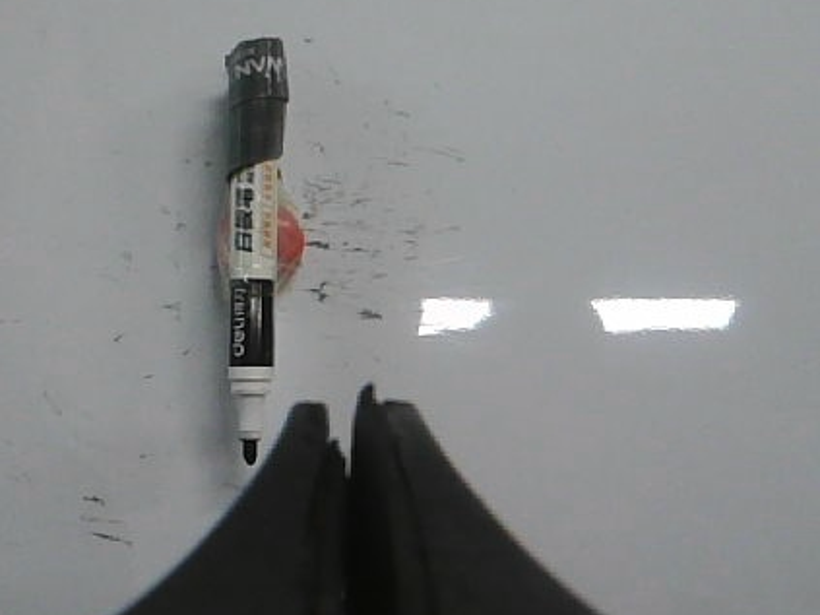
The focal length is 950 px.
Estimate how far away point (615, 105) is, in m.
0.34
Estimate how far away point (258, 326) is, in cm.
30.4
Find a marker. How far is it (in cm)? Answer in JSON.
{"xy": [254, 63], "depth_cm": 31.1}
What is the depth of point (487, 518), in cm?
8.9
